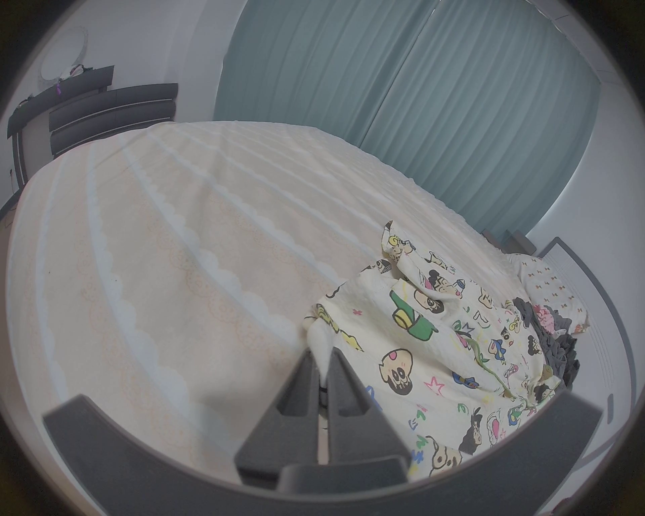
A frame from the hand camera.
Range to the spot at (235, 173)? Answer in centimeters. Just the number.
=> 24.3
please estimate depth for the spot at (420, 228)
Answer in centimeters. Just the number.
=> 36.8
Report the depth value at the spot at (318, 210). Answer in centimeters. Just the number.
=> 25.0
